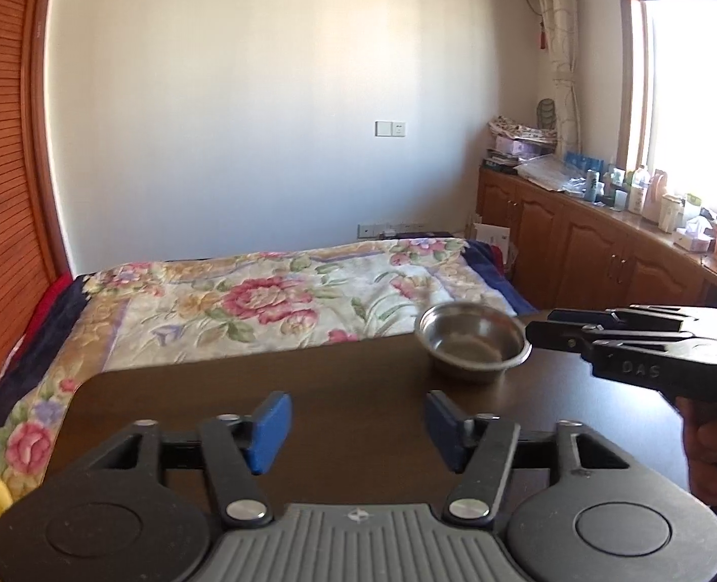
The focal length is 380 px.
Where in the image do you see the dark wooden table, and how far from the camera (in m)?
(346, 391), 0.376 m

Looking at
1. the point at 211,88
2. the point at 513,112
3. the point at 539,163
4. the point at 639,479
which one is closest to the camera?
the point at 639,479

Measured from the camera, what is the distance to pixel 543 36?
5.762ft

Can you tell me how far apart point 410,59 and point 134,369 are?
81.63 inches

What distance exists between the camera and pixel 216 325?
967mm

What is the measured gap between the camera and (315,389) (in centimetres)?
37.9

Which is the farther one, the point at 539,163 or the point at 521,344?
the point at 539,163

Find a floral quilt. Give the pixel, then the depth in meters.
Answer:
(265, 300), 1.096 meters

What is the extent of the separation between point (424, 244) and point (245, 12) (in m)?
1.540

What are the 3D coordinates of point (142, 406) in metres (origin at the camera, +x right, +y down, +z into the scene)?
(-0.229, 0.119, 0.338)

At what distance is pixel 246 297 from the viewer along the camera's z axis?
43.68 inches

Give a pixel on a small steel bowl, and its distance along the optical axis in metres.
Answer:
(472, 338), 0.438 metres

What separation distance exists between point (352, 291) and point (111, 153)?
160.3 centimetres

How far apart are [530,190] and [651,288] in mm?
867

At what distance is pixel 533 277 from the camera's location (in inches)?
72.44

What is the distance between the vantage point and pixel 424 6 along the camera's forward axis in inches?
66.07

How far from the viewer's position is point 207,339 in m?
0.904

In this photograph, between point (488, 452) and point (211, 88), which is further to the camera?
point (211, 88)

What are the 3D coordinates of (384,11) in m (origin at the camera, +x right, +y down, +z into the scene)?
(0.139, -1.552, 1.663)

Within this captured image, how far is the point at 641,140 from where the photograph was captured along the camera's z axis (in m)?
1.424
